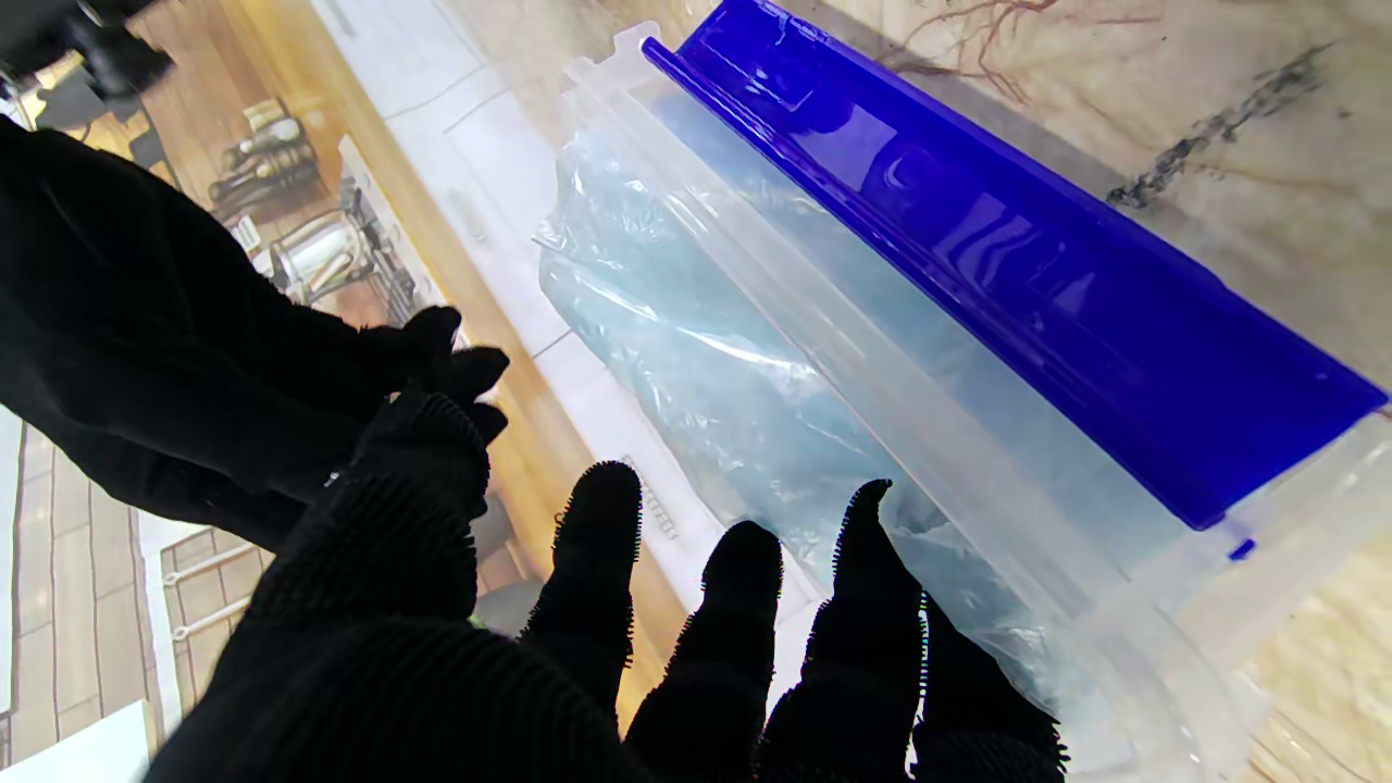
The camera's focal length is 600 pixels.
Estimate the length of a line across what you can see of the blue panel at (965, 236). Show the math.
Real size ≈ 14.4 cm
Endpoints: (686, 42), (1294, 464)
Apparent size = √((1294 − 686)² + (464 − 42)²) = 740 px
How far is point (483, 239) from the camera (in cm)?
58.2
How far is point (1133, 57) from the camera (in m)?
0.098
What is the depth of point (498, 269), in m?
0.569
